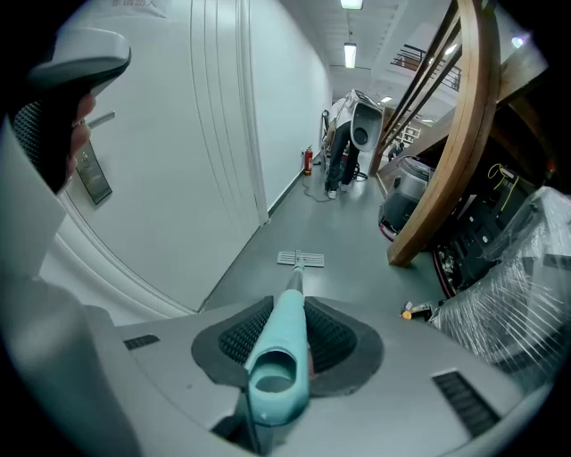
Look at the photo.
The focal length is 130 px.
Of the surface at column 268, row 216 and the surface at column 267, row 105, the more distant from the viewpoint is the surface at column 268, row 216.
The surface at column 183, row 143 has a depth from the camera of 48.9 centimeters.
The camera's distance to the surface at column 217, row 290 comes out to 98.5 centimeters.
Of the surface at column 384, row 264 and the surface at column 219, row 128, the one in front from the camera's view is the surface at column 219, row 128.
The distance of the surface at column 384, row 264 from the surface at column 318, row 189 is about 150.8 centimeters.
Seen from the camera, the surface at column 318, row 189 lies at a depth of 215.1 centimeters.
